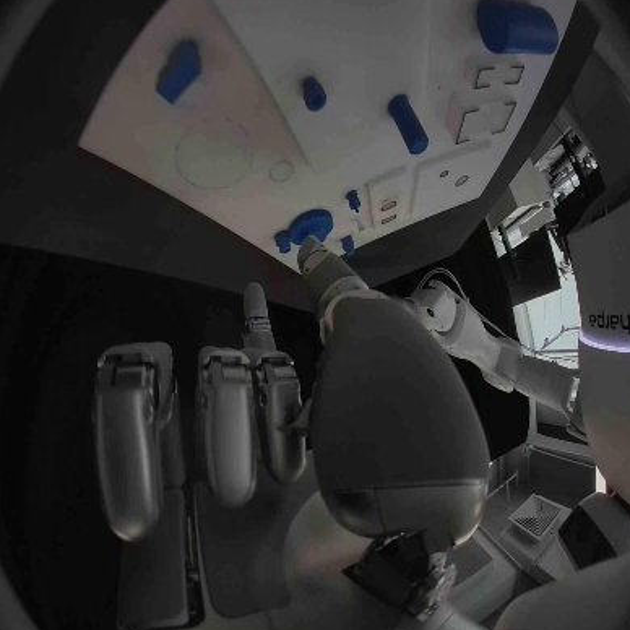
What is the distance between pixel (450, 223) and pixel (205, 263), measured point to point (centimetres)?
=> Around 49.6 centimetres
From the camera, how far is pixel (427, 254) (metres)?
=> Around 0.592 metres
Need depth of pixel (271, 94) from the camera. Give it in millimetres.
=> Around 108 millimetres
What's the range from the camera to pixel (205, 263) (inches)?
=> Around 11.3 inches
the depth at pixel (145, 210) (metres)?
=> Around 0.159 metres
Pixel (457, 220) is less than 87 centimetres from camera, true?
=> Yes
